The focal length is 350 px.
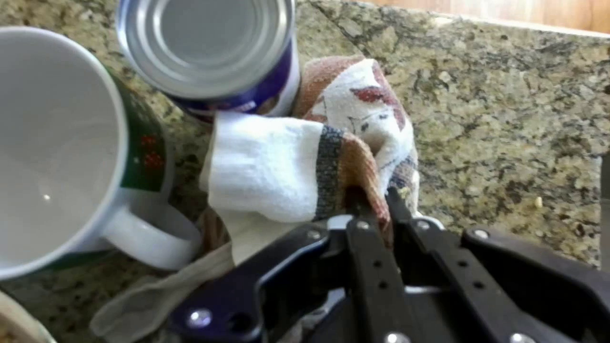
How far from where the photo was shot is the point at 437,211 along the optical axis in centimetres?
24.0

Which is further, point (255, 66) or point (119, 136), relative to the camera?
point (119, 136)

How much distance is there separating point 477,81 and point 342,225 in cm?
18.0

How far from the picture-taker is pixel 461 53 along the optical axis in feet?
0.847

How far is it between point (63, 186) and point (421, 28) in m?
0.277

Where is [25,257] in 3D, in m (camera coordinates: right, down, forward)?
(-0.145, 0.044, 0.179)

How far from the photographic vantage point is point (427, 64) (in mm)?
257

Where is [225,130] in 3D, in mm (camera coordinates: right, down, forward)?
(-35, -18, 150)

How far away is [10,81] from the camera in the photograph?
19.0 cm

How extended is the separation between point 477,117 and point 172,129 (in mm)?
220

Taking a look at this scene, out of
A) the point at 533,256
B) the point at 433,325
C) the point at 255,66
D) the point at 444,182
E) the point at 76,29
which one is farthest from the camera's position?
the point at 76,29

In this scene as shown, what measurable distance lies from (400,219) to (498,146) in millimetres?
153

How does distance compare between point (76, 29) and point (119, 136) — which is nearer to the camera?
point (119, 136)

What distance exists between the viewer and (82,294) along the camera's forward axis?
0.765ft

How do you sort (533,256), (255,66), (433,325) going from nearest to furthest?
(433,325)
(533,256)
(255,66)

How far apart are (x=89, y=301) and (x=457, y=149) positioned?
0.889 feet

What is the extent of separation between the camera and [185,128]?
0.829ft

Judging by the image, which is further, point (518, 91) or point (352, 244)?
point (518, 91)

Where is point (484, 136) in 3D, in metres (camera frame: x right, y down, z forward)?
(0.125, -0.025, 0.248)

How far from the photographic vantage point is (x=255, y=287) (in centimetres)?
9.4

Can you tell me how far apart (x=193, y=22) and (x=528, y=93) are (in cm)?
23.3

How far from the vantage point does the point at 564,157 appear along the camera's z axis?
245 millimetres

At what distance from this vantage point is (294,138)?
15.2 centimetres
